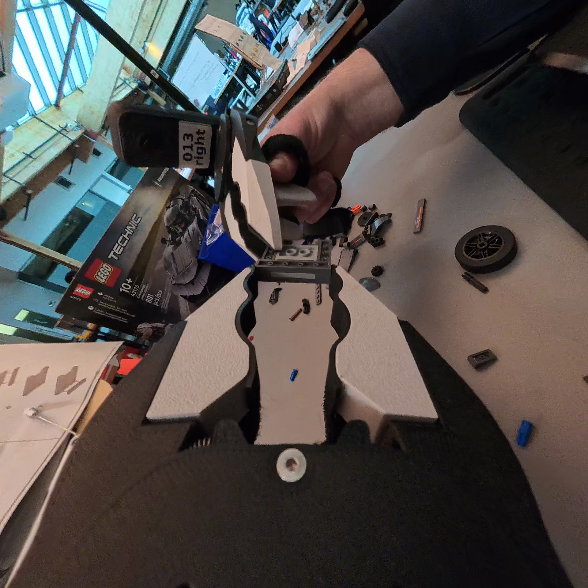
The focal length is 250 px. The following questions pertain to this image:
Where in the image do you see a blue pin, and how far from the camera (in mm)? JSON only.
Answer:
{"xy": [293, 375], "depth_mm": 323}

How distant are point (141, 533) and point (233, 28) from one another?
7.956 feet

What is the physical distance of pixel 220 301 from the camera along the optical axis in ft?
0.336

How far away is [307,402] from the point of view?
0.294m

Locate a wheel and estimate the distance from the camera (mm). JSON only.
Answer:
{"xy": [485, 248], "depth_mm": 214}

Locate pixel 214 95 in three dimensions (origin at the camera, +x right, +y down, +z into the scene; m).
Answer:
(-1.426, -3.569, 4.426)

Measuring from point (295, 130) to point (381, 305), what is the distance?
0.571ft

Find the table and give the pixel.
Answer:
(413, 318)

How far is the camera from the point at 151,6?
4541 millimetres

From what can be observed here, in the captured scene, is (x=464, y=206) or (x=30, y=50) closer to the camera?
(x=464, y=206)

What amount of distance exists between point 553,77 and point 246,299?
13.92 inches

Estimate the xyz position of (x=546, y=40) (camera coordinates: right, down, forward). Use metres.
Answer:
(0.187, -0.188, 0.183)

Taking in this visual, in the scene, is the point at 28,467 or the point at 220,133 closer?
the point at 220,133

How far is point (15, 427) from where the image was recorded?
0.286 meters

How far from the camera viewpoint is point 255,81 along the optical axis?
15.381ft

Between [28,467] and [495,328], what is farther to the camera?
[28,467]

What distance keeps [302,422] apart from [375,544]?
271 mm

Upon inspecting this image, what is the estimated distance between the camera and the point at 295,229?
21.0 centimetres

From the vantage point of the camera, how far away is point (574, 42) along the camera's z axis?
0.522 feet

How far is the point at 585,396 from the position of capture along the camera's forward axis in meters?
0.150
